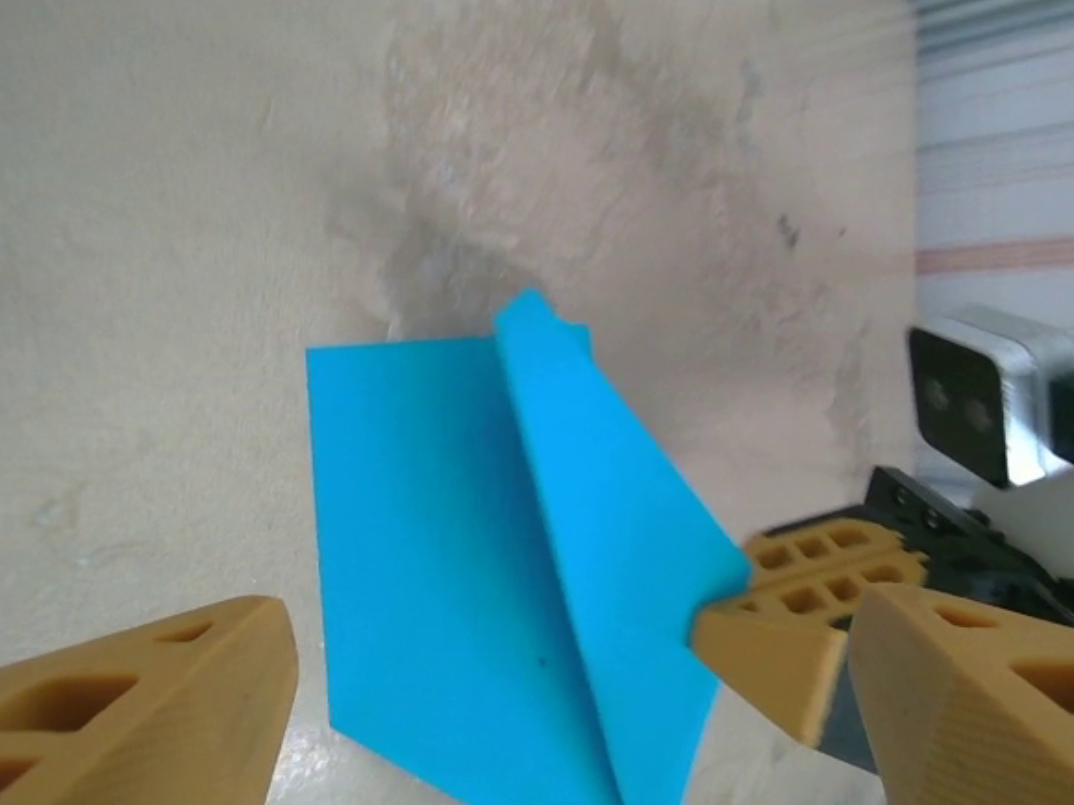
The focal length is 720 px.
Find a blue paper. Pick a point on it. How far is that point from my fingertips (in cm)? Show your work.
Where the fingertips would meet: pixel (565, 619), depth ~ 9.4 cm
Blue paper: pixel (458, 563), depth ~ 20.9 cm
Forward = object depth - fingertip depth = 20.9 - 9.4 = 11.5 cm
Right of the fingertips ~ -3.0 cm
Down from the fingertips ~ 2.6 cm
Straight-line distance = sqrt(forward**2 + right**2 + down**2) = sqrt(11.5**2 + (-3.0)**2 + 2.6**2) = 12.2 cm
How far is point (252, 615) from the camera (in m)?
0.084
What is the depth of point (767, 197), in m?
0.414
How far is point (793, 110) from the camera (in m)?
0.445
